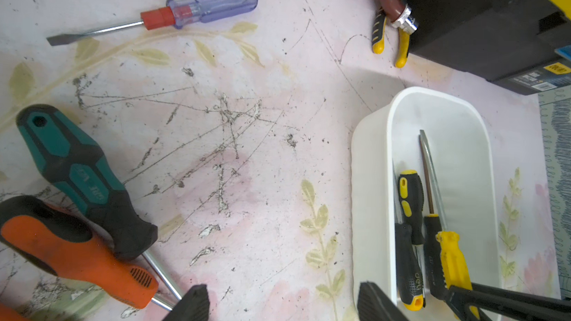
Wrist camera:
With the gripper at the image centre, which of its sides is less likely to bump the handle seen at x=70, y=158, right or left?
right
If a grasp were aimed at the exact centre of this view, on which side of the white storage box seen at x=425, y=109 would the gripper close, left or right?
left
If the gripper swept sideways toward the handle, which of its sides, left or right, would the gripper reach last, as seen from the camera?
left
